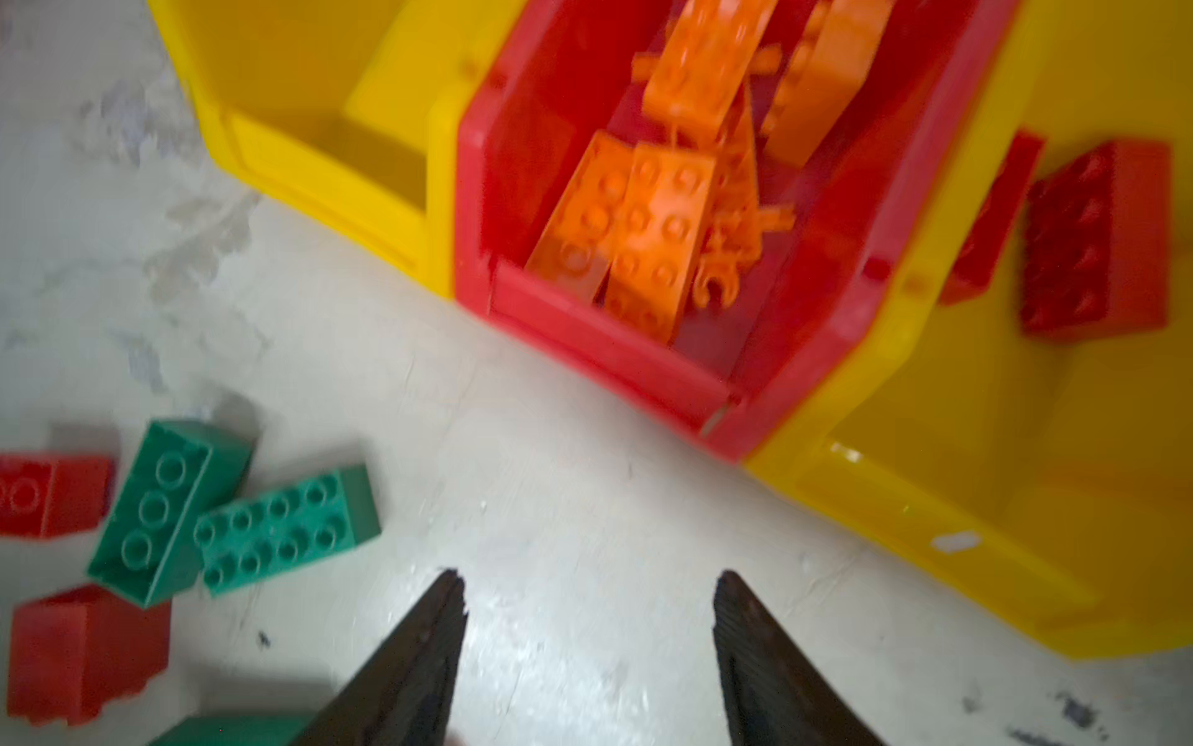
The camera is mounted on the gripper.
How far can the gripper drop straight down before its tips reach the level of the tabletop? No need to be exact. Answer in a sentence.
The tips are 9 cm up.
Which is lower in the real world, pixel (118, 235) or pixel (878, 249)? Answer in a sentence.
Pixel (118, 235) is lower.
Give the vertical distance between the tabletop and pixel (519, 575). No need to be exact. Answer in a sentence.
Its height is 0 cm.
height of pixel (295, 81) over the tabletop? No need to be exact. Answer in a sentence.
Its height is 3 cm.
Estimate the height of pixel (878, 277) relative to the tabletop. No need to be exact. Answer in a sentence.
It's 8 cm up.
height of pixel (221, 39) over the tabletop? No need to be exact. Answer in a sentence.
Its height is 6 cm.
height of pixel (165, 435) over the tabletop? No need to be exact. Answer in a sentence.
It's 2 cm up.
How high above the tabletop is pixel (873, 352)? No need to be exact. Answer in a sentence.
It's 8 cm up.
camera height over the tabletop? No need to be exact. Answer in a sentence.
The camera is at 19 cm.
